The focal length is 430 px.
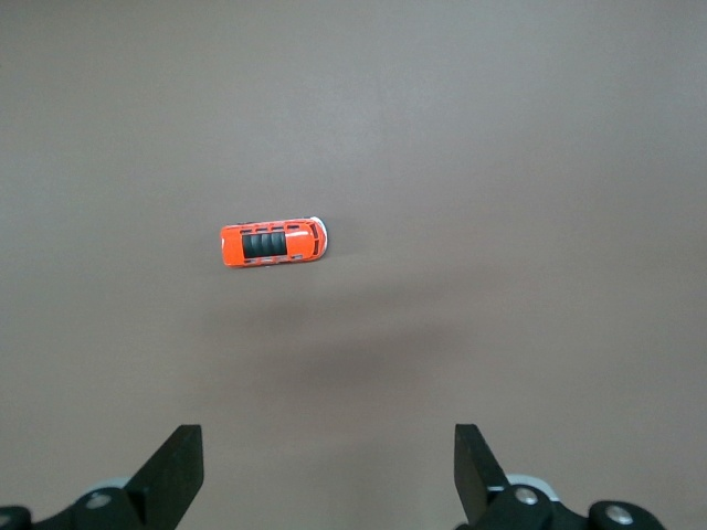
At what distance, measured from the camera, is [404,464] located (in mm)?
595

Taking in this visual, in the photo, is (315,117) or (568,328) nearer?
(315,117)

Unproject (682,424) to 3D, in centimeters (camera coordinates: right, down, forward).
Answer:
(44.8, 21.3, 58.5)

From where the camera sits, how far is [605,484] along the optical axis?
23.52 inches

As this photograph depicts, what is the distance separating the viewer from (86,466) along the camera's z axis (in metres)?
0.596

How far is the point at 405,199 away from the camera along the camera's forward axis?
535 mm

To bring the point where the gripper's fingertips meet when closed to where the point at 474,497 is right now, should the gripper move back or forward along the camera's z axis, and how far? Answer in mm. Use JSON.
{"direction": "back", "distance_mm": 39}

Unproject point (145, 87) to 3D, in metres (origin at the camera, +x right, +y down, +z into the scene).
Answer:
(-0.254, -0.219, 0.510)

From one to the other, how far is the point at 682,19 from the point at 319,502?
76.7cm

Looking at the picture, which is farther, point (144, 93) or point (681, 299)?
point (681, 299)

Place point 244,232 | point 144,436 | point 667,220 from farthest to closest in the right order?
point 144,436 → point 667,220 → point 244,232

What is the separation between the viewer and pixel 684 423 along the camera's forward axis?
1.919 feet

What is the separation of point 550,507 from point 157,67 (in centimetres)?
57.8

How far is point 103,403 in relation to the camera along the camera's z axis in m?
0.581

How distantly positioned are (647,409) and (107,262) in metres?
0.749

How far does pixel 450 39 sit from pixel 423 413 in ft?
1.561

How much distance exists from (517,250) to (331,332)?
26.3 cm

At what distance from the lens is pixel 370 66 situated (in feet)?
1.665

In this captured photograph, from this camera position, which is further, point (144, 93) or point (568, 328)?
point (568, 328)

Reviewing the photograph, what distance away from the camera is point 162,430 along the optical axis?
0.586 m

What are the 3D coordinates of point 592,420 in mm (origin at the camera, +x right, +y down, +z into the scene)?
(324, 207, 585)

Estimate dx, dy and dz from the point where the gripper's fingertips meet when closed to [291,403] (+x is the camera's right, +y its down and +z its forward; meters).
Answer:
(-0.079, 0.120, 0.417)

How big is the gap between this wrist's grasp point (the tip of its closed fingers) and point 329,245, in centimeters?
39.5

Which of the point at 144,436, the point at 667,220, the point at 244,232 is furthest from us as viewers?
the point at 144,436

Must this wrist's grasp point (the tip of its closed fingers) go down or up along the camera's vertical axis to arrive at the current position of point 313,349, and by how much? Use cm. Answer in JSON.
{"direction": "down", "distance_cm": 4.4}

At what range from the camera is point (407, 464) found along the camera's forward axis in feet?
1.952

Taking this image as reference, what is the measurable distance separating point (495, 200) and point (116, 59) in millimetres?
489
